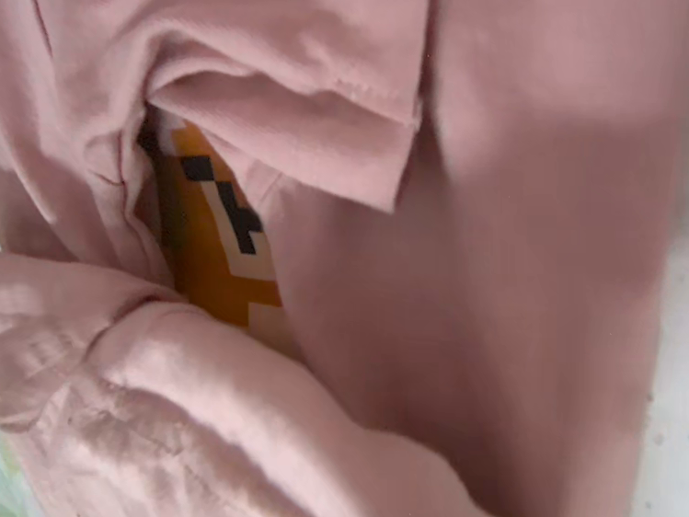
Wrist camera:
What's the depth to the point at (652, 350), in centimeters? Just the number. 11.3
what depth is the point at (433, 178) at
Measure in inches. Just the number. 4.8
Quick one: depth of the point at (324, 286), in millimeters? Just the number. 146
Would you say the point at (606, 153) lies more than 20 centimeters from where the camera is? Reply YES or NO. NO
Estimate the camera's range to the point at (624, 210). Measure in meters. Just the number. 0.103
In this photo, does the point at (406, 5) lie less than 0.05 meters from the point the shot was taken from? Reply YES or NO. NO
